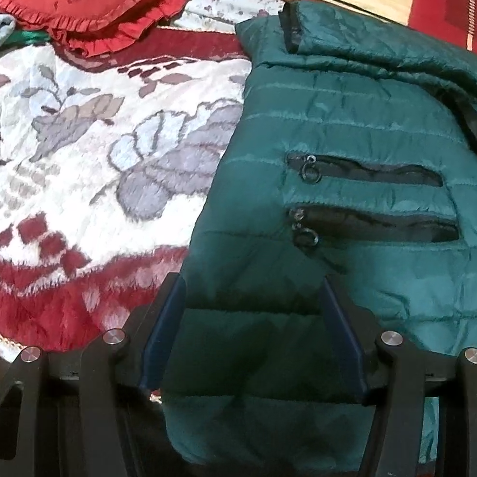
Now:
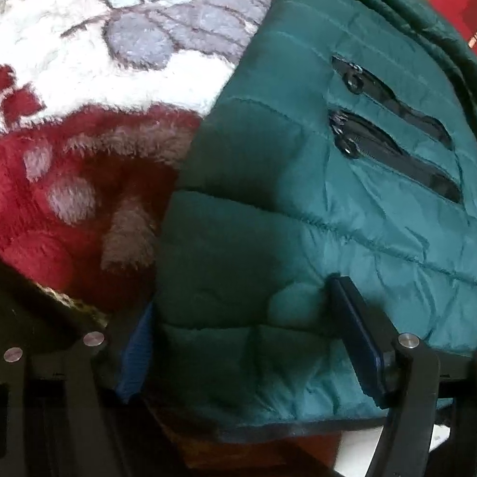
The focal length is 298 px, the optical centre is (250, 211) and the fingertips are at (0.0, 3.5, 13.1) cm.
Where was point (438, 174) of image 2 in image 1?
[421, 221]
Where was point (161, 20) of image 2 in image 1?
[155, 174]
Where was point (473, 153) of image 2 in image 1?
[470, 174]
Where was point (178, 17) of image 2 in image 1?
[168, 165]
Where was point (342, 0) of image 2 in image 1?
[303, 85]
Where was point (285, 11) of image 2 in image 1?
[244, 129]
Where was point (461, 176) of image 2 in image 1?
[456, 209]
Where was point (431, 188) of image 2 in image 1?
[410, 241]
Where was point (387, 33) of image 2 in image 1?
[355, 94]
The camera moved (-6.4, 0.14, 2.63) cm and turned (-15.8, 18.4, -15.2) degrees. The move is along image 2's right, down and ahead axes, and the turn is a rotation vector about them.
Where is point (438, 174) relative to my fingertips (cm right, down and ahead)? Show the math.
Same point in image 1: (421, 221)
Lens distortion: too large to triangulate
Depth ≈ 15.3 cm
Right of the camera ≈ 11.4 cm
Down from the camera ≈ -2.2 cm
Offset = (right, down, depth) − fingertips = (11.4, -2.2, 15.3) − (0.0, 3.5, 13.1) = (11.4, -5.7, 2.2) cm
Between the fingers? no
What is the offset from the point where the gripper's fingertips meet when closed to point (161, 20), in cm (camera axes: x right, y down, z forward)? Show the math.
Same point in image 1: (155, 174)
Lens distortion: too large to triangulate
Depth ≈ 13.8 cm
Right of the camera ≈ -5.1 cm
Down from the camera ≈ -10.8 cm
Offset = (right, down, depth) − fingertips = (-5.1, -10.8, 13.8) − (0.0, 3.5, 13.1) = (-5.1, -14.3, 0.7) cm
Between the fingers? no
